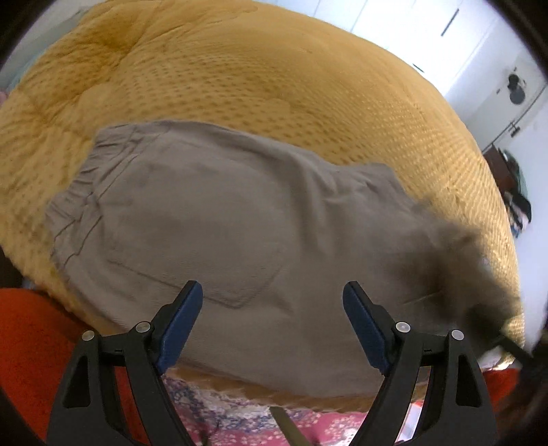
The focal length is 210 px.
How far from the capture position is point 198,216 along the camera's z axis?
0.161 m

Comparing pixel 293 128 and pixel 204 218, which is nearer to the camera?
pixel 204 218

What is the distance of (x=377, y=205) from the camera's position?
0.738 ft

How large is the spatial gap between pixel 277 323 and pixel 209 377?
73 millimetres

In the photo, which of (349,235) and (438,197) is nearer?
(349,235)

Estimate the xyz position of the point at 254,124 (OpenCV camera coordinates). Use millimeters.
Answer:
(-19, -131, 245)

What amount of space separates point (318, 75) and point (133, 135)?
1.346 ft

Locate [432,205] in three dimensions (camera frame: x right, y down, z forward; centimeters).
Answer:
(27.0, -3.6, 27.1)

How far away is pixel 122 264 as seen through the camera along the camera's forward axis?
13.4cm

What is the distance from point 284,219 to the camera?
185mm

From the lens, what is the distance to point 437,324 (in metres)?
0.184

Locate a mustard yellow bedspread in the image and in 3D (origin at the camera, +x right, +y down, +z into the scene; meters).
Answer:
(260, 71), at (-0.020, -0.301, 0.326)

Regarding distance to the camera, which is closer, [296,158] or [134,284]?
[134,284]

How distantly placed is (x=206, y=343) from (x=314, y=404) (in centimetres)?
11.6

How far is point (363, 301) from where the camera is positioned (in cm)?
8.8

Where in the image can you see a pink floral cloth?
[239,422]

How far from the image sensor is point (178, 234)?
6.04 inches

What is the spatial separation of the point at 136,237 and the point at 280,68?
423mm

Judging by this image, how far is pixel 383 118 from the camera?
1.174 ft
